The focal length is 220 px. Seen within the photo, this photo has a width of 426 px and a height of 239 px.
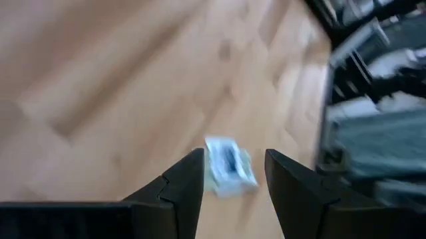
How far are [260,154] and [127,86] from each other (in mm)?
197

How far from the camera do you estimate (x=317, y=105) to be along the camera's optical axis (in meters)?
0.46

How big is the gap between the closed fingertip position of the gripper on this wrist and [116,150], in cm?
12.9

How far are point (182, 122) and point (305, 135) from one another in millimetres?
259

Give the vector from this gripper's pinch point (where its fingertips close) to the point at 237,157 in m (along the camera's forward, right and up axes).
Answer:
(0.166, 0.019, -0.027)

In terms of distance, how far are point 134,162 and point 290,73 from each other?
0.35m

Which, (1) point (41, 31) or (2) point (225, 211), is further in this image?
(2) point (225, 211)

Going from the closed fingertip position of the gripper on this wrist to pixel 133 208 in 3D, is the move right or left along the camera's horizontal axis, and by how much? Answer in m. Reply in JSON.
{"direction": "left", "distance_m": 0.023}

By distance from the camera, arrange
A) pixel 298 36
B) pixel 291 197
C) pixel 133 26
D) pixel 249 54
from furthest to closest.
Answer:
1. pixel 298 36
2. pixel 249 54
3. pixel 133 26
4. pixel 291 197

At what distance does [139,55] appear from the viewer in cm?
23.3

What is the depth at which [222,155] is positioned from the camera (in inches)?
10.20

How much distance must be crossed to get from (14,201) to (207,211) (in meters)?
0.16

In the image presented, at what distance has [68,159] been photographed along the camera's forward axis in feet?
0.56

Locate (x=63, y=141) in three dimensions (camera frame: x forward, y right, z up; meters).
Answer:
(0.170, -0.120, -0.016)

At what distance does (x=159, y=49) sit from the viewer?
0.824 feet

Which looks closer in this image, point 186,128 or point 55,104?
point 55,104

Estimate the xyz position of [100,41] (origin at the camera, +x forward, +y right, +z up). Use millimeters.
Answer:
(210, -112, 79)

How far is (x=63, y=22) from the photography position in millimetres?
194

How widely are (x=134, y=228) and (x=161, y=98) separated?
0.21 metres

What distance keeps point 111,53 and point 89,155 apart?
10.2 cm

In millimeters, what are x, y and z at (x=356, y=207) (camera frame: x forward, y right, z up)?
(48, 32, -19)

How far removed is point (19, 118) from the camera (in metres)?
0.16

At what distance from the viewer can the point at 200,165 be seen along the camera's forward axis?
0.287 feet

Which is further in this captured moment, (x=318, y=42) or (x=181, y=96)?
(x=318, y=42)

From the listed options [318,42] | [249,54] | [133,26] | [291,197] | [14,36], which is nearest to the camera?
[291,197]

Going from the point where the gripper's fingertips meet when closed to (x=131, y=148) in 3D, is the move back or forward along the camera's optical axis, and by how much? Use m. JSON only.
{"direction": "forward", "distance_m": 0.091}

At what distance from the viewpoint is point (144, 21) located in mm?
248
